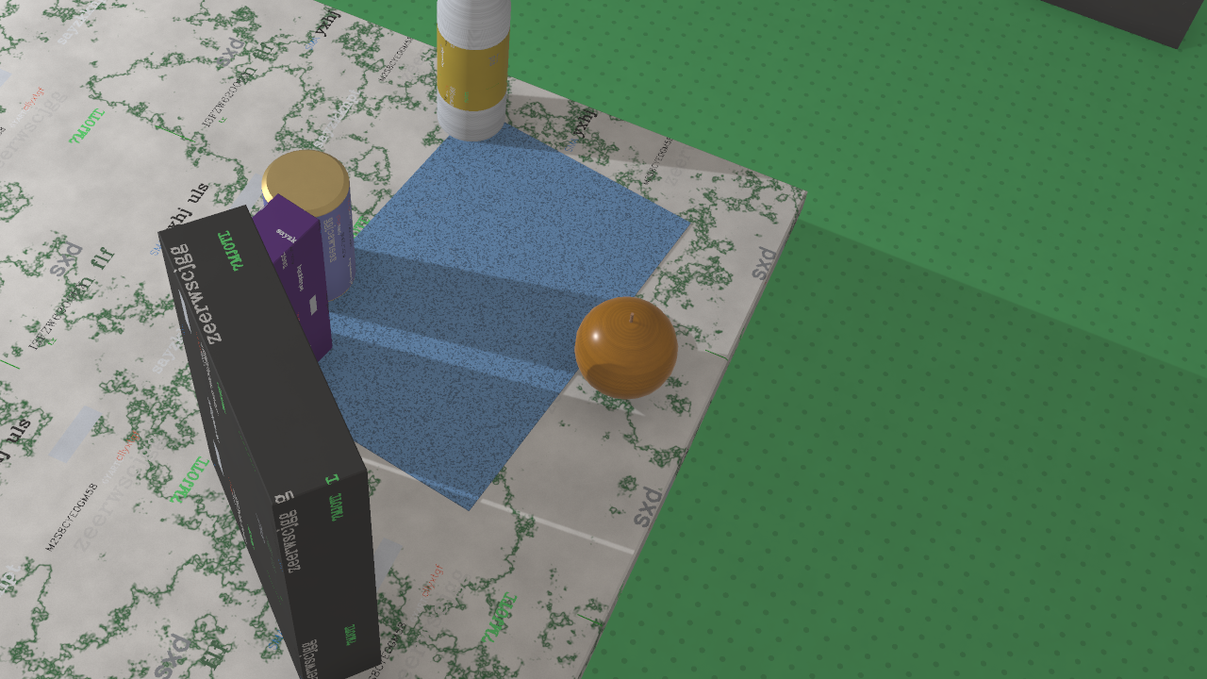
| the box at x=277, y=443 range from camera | 93 cm |
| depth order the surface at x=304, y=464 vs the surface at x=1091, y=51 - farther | the surface at x=1091, y=51 |
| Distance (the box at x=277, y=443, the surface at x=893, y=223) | 178 cm |
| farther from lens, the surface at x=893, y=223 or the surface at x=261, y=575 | the surface at x=893, y=223 |
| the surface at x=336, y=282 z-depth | 131 cm |
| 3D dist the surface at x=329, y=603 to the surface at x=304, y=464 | 15 cm |
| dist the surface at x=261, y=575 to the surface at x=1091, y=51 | 209 cm |
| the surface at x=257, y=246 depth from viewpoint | 100 cm |
